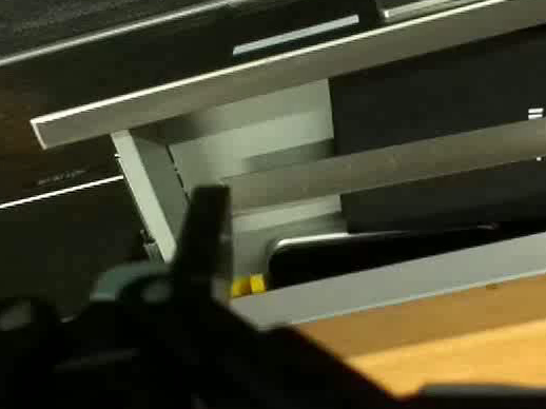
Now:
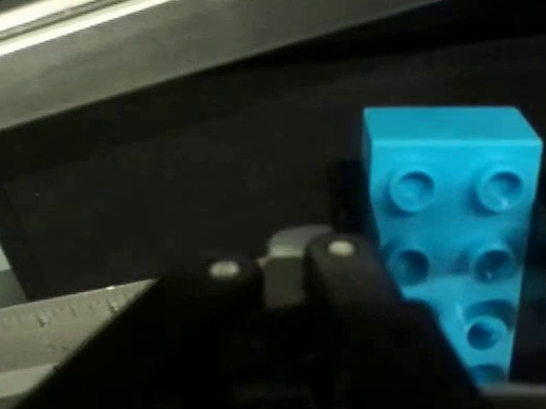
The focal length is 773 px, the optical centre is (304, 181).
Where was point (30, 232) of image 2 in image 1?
[343, 119]
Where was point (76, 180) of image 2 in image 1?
[377, 91]
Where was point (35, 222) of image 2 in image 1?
[347, 114]
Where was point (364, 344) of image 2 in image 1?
on the gripper
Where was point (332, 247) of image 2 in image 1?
on the gripper
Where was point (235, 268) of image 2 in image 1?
on the gripper
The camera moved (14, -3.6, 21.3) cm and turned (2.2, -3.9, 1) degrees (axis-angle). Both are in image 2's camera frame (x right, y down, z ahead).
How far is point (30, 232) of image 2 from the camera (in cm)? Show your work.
Same point in image 1: (343, 119)
Lens distortion: small
Corrected for the turn = (343, 119) rotated by (-2.2, 3.9, -1) degrees = (395, 147)
Disparity in x = 395 − 30 = 365 px
Pixels from centre = 395 − 304 = 91 px
Depth = (focal length × move right − pixels from centre × move ahead) / disparity = (773 × 14 − 91 × 21.3) / 365 = (10822 − 1938.3) / 365 = 8883.7 / 365 = 24.3 cm
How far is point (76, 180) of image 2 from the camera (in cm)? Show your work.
Same point in image 1: (377, 91)
Lens distortion: small
Corrected for the turn = (377, 91) rotated by (-2.2, 3.9, -1) degrees = (429, 119)
Disparity in x = 429 − 76 = 353 px
Pixels from centre = 429 − 304 = 125 px
Depth = (focal length × move right − pixels from centre × move ahead) / disparity = (773 × 14 − 125 × 21.3) / 353 = (10822 − 2662.5) / 353 = 8159.5 / 353 = 23.1 cm
